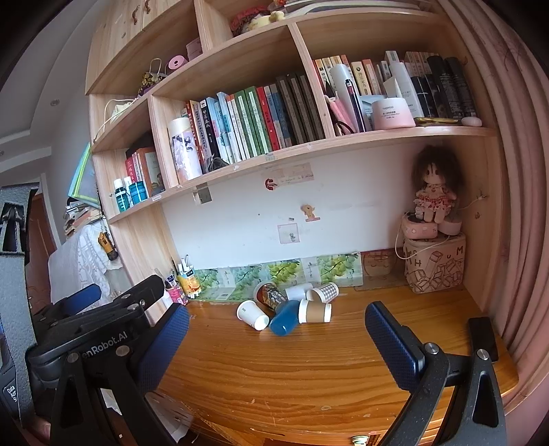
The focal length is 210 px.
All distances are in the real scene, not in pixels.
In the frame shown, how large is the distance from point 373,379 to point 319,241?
0.49 m

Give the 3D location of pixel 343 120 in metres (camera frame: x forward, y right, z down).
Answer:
(0.340, 0.125, -0.231)

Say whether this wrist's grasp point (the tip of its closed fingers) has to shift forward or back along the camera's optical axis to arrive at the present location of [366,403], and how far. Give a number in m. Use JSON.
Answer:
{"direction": "forward", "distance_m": 0.161}

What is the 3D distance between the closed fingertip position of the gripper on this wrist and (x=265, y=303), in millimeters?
556

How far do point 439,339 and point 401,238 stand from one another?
374mm

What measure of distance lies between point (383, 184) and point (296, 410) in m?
0.66

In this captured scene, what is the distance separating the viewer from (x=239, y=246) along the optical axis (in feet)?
2.72

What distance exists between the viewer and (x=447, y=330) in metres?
0.36

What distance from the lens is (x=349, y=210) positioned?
65.9 cm

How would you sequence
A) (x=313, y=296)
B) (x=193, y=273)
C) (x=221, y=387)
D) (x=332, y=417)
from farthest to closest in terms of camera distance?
(x=193, y=273) → (x=313, y=296) → (x=221, y=387) → (x=332, y=417)

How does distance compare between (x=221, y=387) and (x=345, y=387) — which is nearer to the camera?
(x=345, y=387)

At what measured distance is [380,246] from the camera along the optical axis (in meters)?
0.67

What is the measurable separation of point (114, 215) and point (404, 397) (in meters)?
1.02

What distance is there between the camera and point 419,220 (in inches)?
20.72

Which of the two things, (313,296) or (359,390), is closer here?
(359,390)

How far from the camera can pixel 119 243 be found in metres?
0.64

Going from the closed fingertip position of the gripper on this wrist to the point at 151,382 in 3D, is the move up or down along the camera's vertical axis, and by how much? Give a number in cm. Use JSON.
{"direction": "down", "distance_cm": 2.1}

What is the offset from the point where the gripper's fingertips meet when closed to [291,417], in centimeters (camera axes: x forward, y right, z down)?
(17.7, 2.6, 30.4)

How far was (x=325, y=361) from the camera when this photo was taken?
43.0cm

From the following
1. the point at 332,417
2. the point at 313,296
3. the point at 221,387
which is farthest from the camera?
the point at 313,296

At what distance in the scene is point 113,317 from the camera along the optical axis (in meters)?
0.08

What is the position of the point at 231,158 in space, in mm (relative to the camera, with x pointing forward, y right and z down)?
(539, -127, -229)

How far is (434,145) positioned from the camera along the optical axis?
46.9 cm

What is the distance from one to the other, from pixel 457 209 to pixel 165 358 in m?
0.69

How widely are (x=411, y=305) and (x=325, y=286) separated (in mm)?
275

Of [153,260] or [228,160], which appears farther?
[153,260]

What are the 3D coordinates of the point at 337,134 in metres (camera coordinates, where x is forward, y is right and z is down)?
(0.354, 0.114, -0.204)
